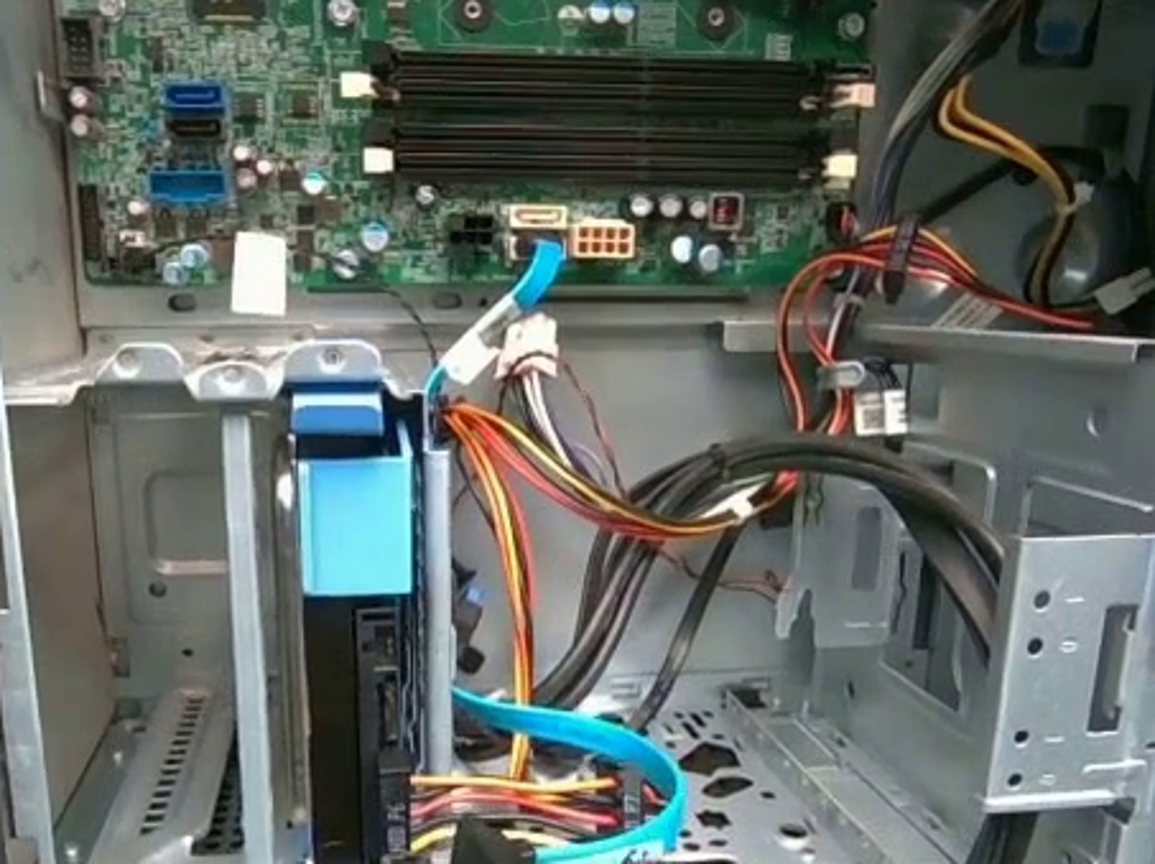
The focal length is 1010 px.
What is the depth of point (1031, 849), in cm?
24.0
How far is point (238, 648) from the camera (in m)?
0.198
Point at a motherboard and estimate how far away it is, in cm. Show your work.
Location: (409, 95)
Edges: (65, 104), (860, 104)
Size in pixels = 860 − 65 = 795 px
Physical size ≈ 23.5 cm
Depth = focal length × physical size ÷ size in pixels = 1010 × 23.5 ÷ 795 = 29.9 cm
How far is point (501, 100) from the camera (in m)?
0.303
